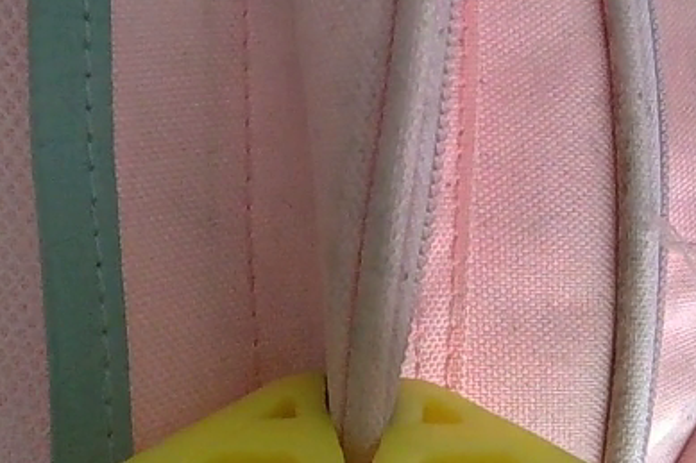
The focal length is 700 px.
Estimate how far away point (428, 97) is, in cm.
7.8
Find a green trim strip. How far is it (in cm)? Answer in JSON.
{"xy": [72, 145], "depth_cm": 8.8}
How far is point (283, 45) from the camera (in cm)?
8.9
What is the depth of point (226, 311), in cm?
9.4
